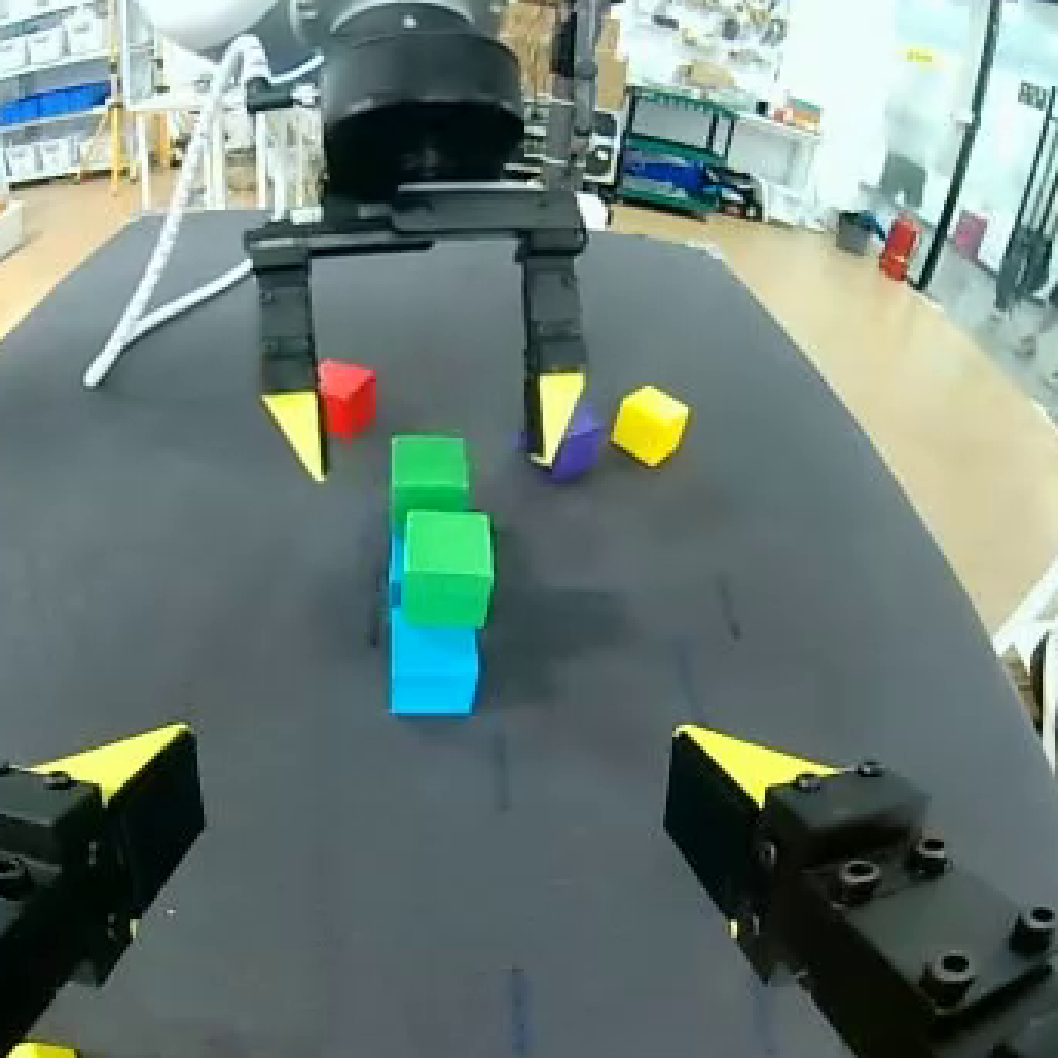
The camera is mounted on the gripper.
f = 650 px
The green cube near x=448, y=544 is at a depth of 22 centimetres.
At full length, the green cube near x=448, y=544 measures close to 4 centimetres.
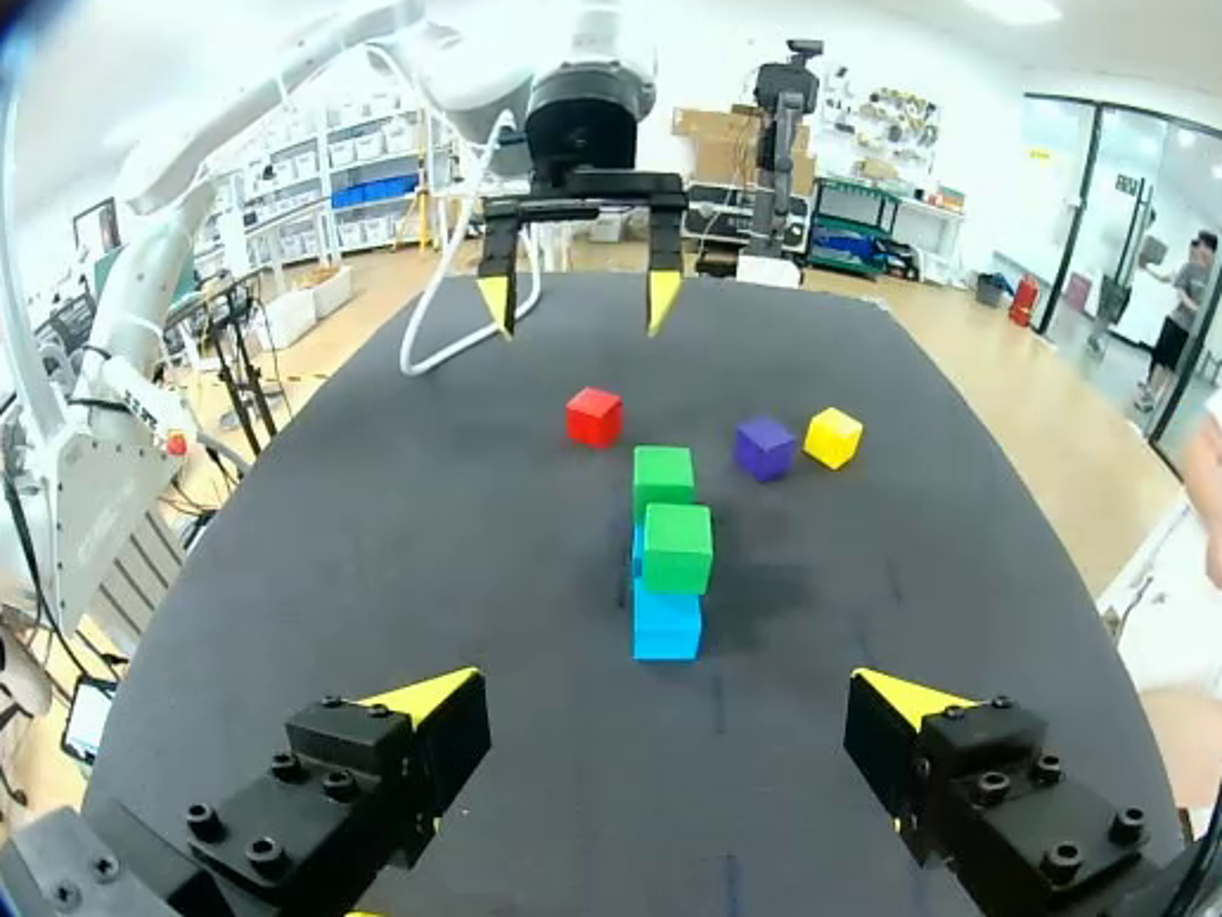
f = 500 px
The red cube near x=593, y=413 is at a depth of 34 centimetres.
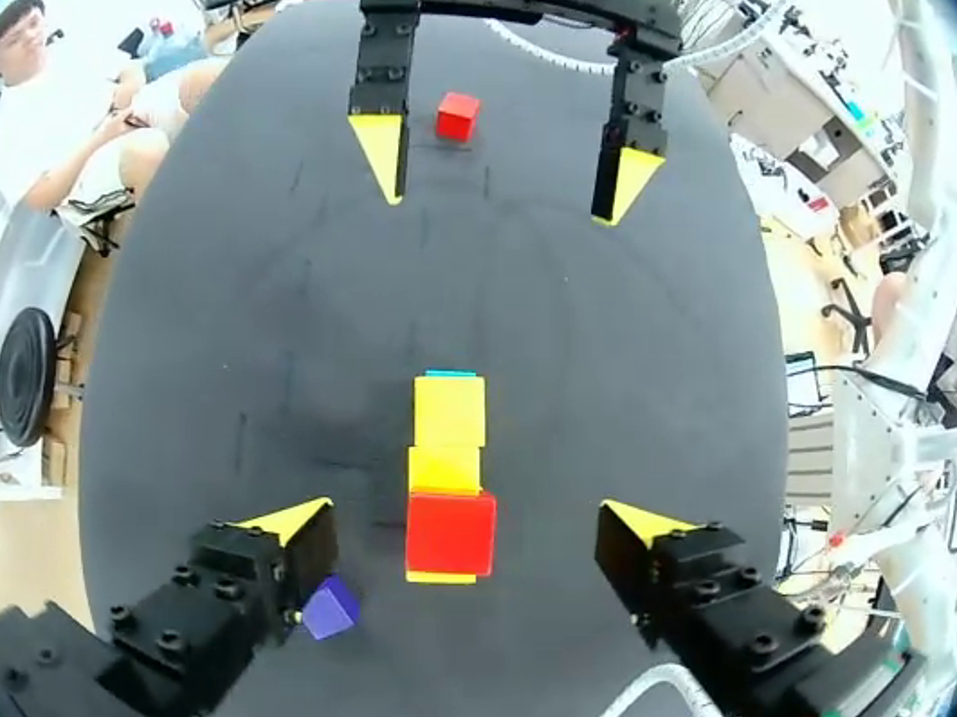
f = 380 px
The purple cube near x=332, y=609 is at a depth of 19 centimetres.
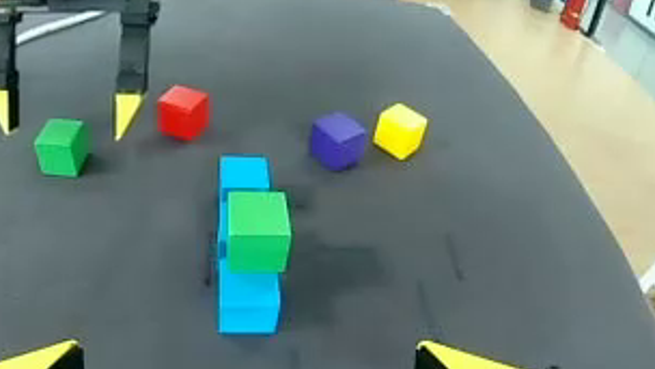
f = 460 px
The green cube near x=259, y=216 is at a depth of 22 centimetres.
